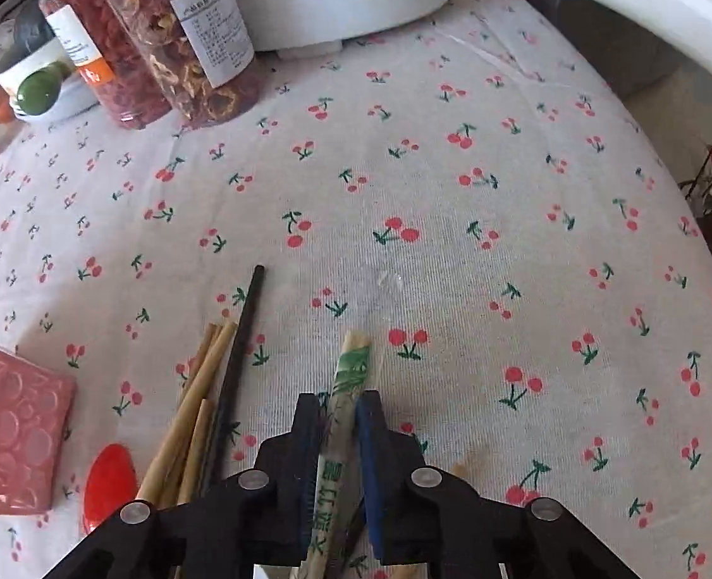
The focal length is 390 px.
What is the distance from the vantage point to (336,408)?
0.123 metres

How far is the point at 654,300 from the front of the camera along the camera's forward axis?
0.416ft

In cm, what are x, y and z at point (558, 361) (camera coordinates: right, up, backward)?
(7.2, -2.5, -12.4)

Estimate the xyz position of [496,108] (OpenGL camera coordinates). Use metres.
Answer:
(0.074, 0.095, -0.179)

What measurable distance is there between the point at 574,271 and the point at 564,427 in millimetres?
61

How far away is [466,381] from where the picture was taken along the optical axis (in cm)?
12.5

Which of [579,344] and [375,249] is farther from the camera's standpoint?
[375,249]

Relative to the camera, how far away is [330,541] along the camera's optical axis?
0.341 feet

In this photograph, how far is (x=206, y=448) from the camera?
4.76 inches

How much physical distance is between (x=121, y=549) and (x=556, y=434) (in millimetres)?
128

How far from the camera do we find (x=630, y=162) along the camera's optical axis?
158 mm

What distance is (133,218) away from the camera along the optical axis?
0.173m

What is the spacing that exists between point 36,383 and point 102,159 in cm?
15.2

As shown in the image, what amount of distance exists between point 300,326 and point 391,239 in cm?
4.9

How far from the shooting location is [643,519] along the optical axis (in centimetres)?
9.2

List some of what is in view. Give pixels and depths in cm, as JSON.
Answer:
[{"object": "red spoon", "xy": [108, 486], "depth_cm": 11.2}, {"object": "black chopstick", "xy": [241, 341], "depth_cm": 13.8}]

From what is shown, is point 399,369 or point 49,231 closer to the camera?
point 399,369
